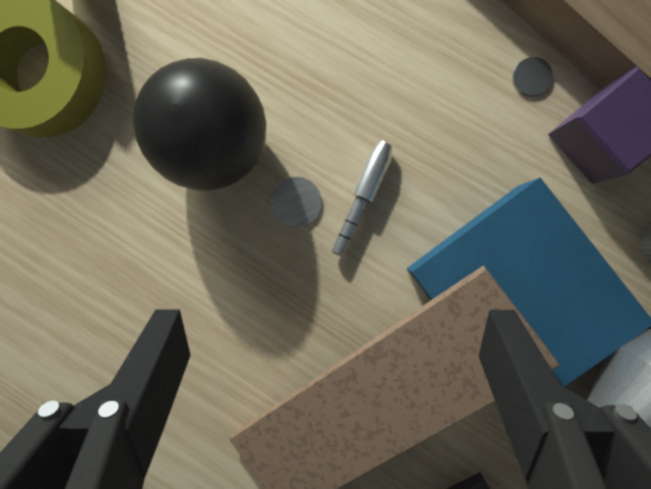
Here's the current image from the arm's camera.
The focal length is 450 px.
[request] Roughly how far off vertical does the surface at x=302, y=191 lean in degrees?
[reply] 90°.
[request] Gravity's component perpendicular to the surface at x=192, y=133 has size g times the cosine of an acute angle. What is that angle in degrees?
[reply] 23°.
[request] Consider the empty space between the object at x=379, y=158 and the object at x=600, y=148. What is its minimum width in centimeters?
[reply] 7.3cm.
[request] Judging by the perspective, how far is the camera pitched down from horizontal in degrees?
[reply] 85°.
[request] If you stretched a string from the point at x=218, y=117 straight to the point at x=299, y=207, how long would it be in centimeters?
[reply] 6.4cm.
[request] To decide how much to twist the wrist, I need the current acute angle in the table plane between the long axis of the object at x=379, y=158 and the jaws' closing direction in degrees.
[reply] 66°.
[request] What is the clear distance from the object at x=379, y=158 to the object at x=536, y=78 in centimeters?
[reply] 6.5cm.
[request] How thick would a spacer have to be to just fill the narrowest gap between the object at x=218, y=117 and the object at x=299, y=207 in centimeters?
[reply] 1.7cm.
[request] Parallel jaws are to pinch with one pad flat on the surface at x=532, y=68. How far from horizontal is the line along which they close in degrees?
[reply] 90°.
